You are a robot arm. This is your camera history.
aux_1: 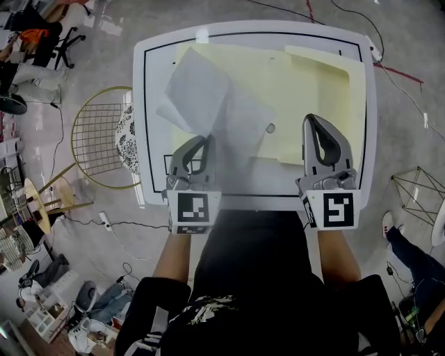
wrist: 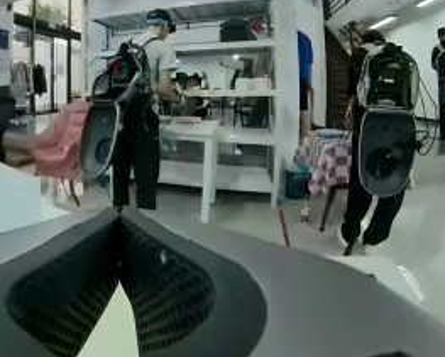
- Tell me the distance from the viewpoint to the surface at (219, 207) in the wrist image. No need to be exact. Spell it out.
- Eight feet.
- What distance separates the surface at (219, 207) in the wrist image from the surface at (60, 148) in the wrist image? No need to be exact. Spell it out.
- Five feet.
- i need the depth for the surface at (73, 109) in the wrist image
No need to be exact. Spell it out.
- Eight feet.
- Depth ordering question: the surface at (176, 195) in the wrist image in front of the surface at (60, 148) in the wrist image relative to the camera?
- No.
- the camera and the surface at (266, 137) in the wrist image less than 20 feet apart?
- Yes.
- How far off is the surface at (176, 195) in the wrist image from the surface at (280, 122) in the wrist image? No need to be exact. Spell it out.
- Four feet.
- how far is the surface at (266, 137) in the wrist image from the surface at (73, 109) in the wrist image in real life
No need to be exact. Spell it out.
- Seven feet.
